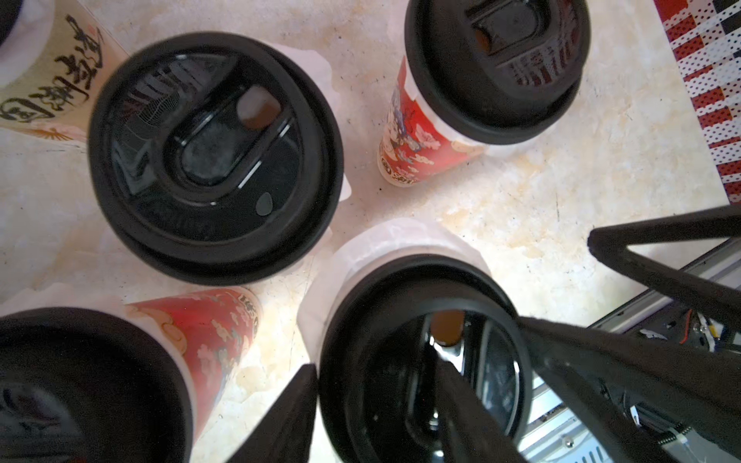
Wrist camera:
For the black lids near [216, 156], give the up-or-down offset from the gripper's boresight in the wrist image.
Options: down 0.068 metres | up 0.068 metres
up 0.068 metres

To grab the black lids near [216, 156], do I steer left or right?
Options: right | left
left

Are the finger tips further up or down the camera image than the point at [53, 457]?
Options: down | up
up

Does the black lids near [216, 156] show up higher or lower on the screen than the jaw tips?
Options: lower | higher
higher

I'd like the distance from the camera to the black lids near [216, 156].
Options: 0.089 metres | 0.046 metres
0.089 metres

